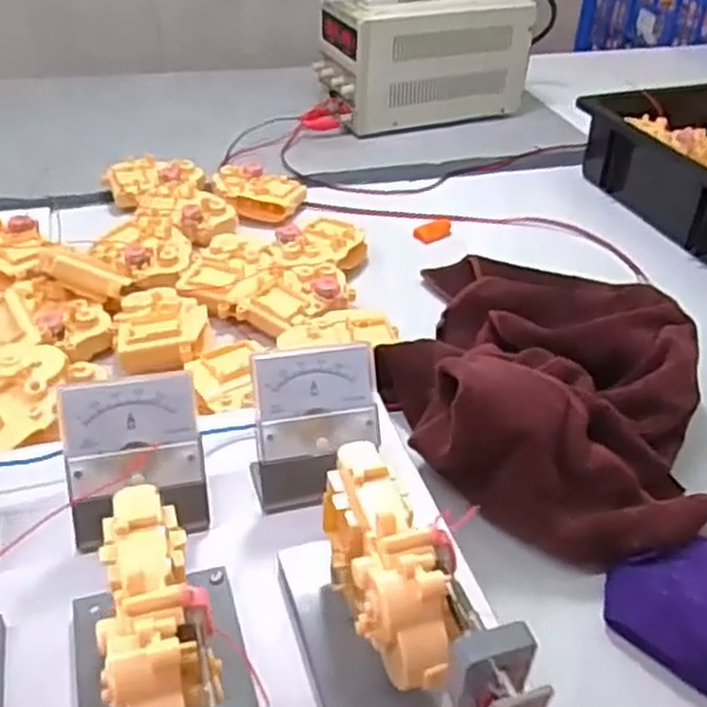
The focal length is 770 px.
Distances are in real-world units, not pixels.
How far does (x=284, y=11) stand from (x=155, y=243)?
1985mm

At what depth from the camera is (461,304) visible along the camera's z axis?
2.183 ft

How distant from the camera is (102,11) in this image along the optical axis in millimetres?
2267

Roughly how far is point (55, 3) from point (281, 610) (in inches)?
90.87

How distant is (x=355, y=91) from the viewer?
0.958 metres

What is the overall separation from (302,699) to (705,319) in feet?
1.793

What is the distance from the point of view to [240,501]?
1.342 feet

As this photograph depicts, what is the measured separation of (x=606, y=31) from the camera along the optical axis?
186.8 centimetres

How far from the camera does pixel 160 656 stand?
254mm

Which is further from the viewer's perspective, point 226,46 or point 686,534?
point 226,46

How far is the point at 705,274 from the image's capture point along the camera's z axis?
0.776 meters

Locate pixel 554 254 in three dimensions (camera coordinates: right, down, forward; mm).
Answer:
(203, -100, 782)

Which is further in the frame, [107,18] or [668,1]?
[107,18]

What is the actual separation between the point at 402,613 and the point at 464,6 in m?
0.889

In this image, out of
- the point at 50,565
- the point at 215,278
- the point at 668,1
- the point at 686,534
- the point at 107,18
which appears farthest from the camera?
the point at 107,18

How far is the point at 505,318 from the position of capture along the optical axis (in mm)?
632

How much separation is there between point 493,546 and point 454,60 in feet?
2.365

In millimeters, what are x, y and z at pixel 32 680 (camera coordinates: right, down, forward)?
(-136, 138, 329)

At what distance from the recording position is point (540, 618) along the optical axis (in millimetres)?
442

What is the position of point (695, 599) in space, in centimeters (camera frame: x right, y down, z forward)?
(19.1, 13.8, 43.3)

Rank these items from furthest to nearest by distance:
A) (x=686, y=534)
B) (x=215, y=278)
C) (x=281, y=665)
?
(x=215, y=278) > (x=686, y=534) > (x=281, y=665)

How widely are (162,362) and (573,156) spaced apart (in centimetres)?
61.4

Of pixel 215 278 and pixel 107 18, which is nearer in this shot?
pixel 215 278
